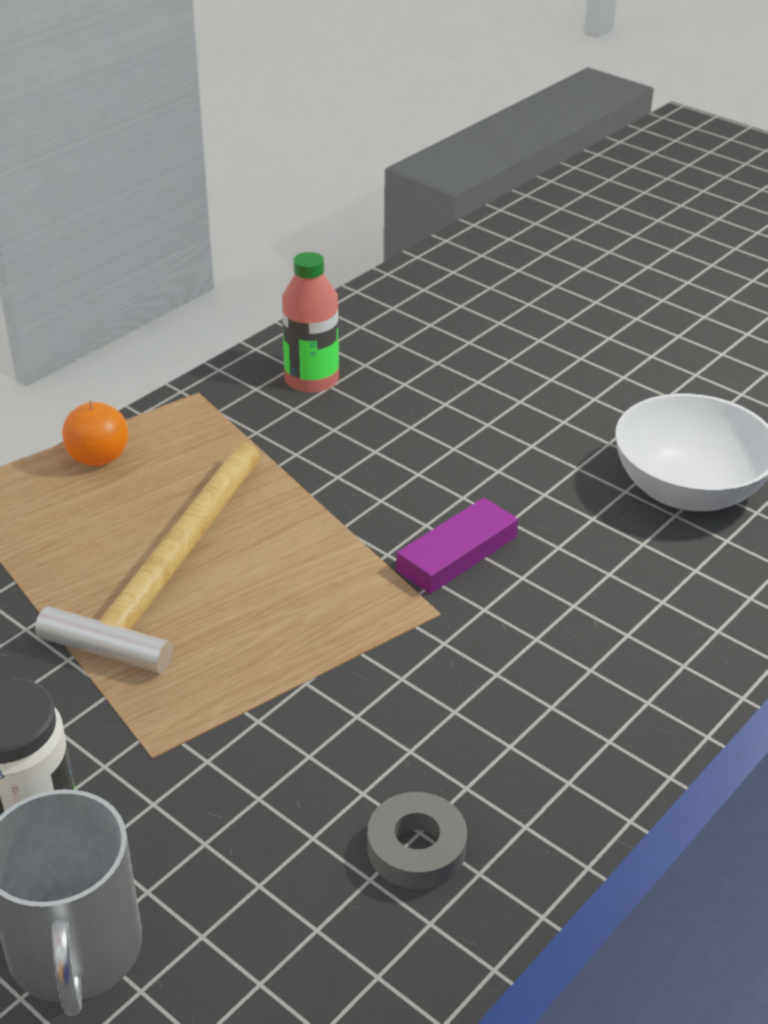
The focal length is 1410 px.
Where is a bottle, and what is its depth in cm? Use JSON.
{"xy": [310, 326], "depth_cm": 138.8}
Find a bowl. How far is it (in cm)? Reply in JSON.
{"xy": [694, 450], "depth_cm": 135.0}
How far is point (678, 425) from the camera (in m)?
1.35
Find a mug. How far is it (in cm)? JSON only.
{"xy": [59, 866], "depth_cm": 94.4}
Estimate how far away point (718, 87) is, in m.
3.92
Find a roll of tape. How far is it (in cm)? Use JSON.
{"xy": [414, 861], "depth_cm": 96.3}
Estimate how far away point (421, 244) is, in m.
1.68
